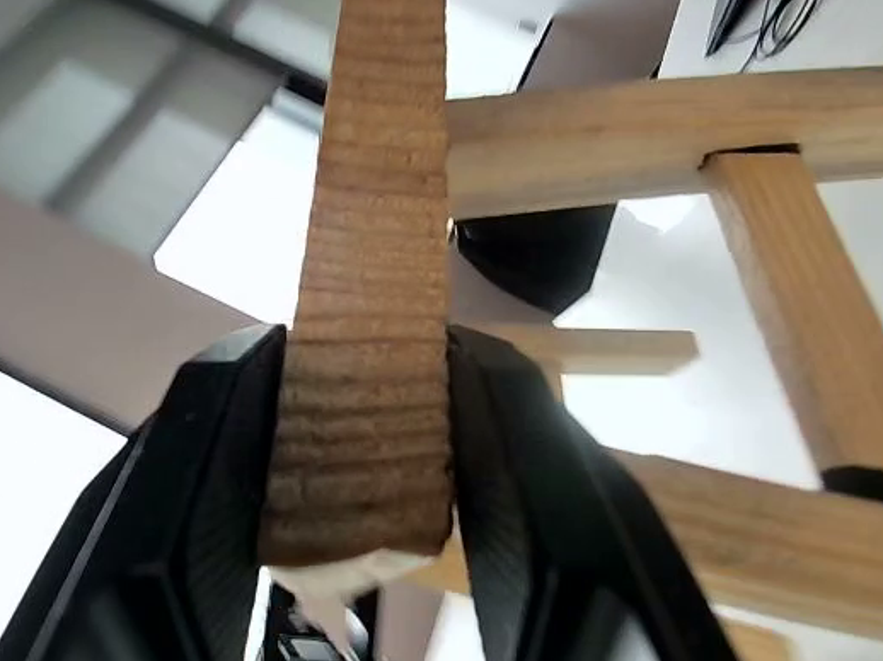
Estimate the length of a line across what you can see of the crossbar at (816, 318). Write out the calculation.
Real span ≈ 2.4 cm
Edge pixels: (765, 343), (867, 295)
Apparent span = sqrt((867 - 765)^2 + (343 - 295)^2) = 113 px
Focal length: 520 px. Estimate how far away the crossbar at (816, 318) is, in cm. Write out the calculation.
Distance from the camera = focal length * real span / apparent span = 520 * 2.4 / 113 = 11.0 cm
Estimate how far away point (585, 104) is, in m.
0.125
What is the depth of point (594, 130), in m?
0.125
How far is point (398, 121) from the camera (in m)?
0.113
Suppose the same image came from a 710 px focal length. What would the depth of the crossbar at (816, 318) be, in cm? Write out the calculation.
Distance from the camera = focal length * real span / apparent span = 710 * 2.4 / 113 = 15.1 cm
